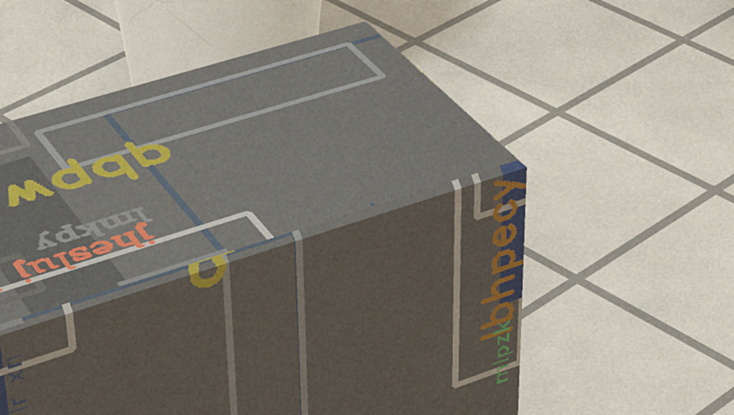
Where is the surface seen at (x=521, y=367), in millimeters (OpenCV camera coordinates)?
(35, 36, 503)

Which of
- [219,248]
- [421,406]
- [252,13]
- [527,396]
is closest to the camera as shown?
[219,248]

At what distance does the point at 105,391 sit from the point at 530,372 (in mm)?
264

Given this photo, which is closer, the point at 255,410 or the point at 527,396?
the point at 255,410

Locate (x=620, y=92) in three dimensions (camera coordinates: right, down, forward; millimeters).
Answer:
(67, -31, 599)

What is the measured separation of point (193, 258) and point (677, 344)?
0.918 ft

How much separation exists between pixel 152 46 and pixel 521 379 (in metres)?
0.14

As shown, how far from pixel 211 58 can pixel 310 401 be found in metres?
0.31

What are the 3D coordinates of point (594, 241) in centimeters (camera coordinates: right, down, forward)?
(5.5, 0.8, 54.3)

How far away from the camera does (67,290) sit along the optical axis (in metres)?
0.24

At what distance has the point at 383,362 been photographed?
26.6 centimetres

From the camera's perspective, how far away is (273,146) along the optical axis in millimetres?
264

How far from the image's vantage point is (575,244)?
542mm

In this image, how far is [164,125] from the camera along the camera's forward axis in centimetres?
26.8

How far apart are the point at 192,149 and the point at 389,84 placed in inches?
1.07

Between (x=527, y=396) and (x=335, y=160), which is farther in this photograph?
(x=527, y=396)

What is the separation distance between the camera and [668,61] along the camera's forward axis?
0.61 metres

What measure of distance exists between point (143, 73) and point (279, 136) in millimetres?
320

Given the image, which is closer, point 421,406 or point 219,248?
point 219,248

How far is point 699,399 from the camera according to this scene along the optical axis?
1.618 ft

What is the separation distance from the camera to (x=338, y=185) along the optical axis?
257 mm

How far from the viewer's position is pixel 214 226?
250 millimetres

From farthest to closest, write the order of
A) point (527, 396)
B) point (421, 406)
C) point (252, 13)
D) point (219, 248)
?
point (252, 13) → point (527, 396) → point (421, 406) → point (219, 248)
